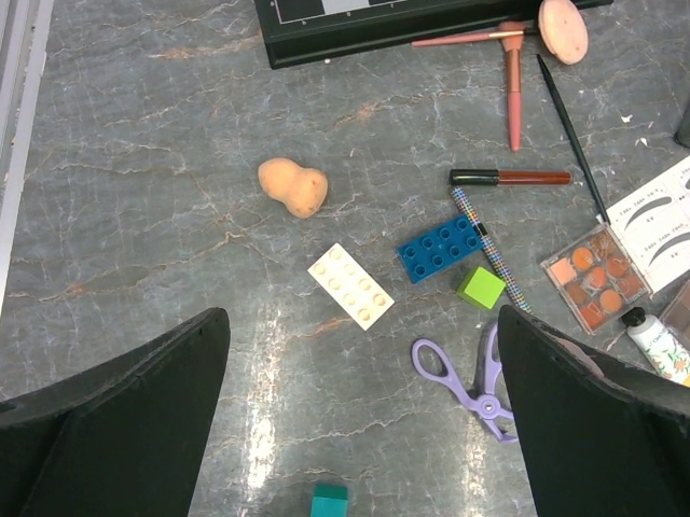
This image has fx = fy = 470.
1. Placing cropped thumbnails of the orange palette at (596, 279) and the green cube at (482, 285) side by side in their original left-to-right order, which would be at the right end, the orange palette or the green cube at (482, 285)?
The orange palette
2. The green cube at (482, 285) lands on which side, left or right, if the image is flipped side-to-side?
Left
3. As a shutter curtain closes across the frame starting from the right, which is hidden last, the orange palette or the blue block at (435, 252)?
The blue block
